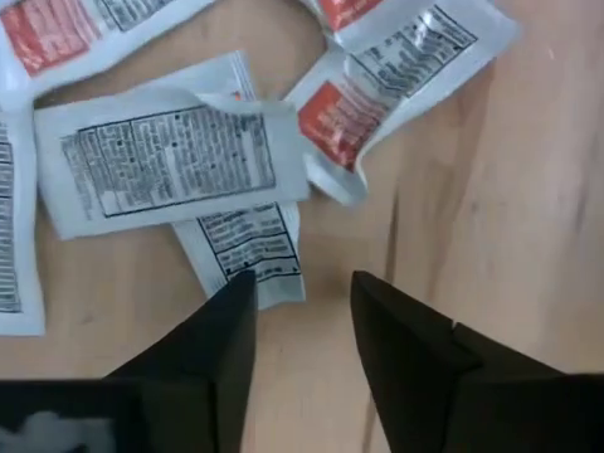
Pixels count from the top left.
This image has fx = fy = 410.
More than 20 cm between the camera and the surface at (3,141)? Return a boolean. false
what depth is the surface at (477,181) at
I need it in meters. 0.115 m
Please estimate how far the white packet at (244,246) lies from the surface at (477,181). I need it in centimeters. 6.6 cm
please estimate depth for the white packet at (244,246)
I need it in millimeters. 104 mm
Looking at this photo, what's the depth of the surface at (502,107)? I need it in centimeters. 11.3 cm
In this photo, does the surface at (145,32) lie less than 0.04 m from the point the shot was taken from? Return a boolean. false
